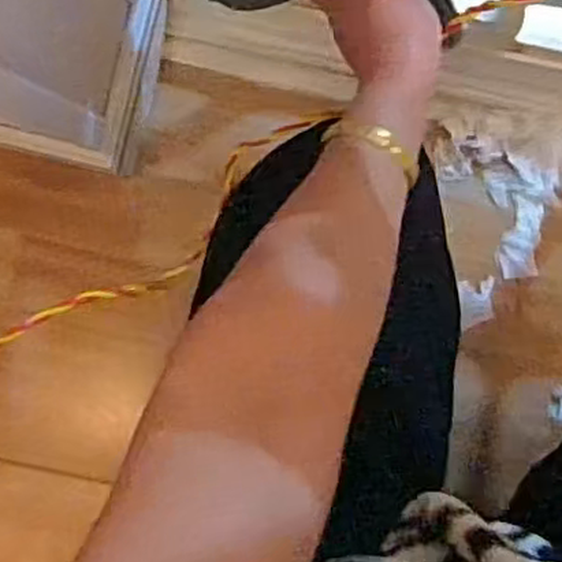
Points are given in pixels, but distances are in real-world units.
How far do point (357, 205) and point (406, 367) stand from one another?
7.35 inches

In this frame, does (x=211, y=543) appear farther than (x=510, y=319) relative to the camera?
No

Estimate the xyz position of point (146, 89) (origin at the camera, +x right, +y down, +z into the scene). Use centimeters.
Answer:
(-12.5, -18.0, 76.3)

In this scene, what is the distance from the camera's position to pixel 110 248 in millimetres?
799

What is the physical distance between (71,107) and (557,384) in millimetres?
527

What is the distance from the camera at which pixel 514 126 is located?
0.769m

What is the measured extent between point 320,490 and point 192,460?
0.202 ft

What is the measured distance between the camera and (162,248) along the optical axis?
2.629 ft

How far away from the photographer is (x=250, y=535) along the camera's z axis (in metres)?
0.332

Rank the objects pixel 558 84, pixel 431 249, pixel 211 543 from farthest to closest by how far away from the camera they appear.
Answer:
pixel 558 84, pixel 431 249, pixel 211 543

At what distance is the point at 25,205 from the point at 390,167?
0.435m

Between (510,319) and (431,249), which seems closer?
(431,249)

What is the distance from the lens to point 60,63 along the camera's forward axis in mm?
566

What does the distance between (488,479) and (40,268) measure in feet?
1.567

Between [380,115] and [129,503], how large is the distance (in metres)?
0.269

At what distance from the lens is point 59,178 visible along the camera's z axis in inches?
30.47

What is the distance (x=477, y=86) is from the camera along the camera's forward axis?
29.72 inches

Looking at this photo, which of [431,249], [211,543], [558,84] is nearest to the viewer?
[211,543]

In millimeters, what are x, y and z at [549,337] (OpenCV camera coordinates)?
(262, 54, 812)

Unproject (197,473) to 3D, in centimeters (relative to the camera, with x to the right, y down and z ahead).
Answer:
(-3.5, 7.9, 34.5)

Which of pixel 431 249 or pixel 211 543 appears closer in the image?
pixel 211 543

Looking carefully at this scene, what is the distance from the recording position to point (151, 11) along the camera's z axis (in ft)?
2.296

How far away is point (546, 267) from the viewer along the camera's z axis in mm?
804
